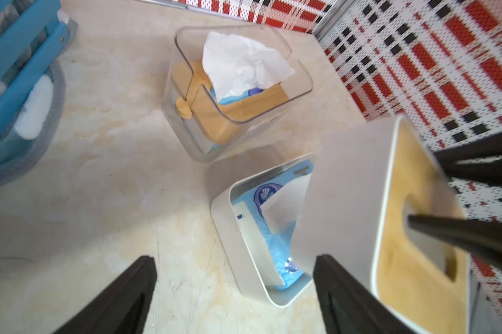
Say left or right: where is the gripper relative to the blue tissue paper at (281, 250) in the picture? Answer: left
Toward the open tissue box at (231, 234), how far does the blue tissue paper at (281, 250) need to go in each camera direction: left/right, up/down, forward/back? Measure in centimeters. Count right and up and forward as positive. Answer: (-5.3, 1.2, 1.0)
